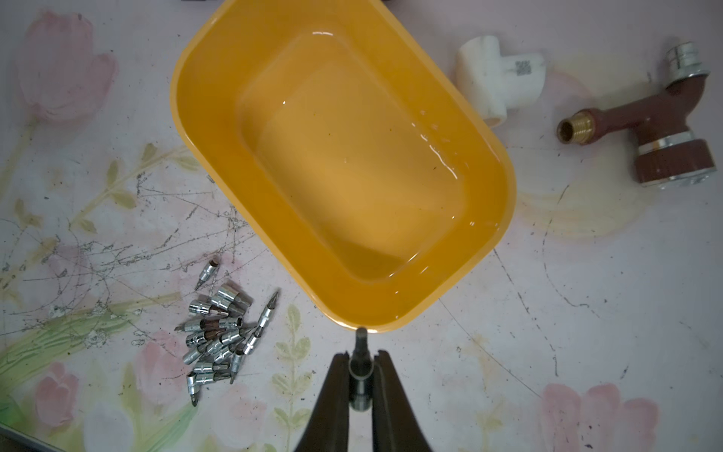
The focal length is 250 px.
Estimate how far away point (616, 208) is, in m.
0.225
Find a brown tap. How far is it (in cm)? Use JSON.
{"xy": [653, 113], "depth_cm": 19.8}
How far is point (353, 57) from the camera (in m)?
0.235
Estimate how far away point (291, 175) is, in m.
0.244
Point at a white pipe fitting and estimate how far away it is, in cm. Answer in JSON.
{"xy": [501, 83], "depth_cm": 19.5}
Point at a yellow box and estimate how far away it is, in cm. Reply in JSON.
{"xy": [360, 165], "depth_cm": 23.9}
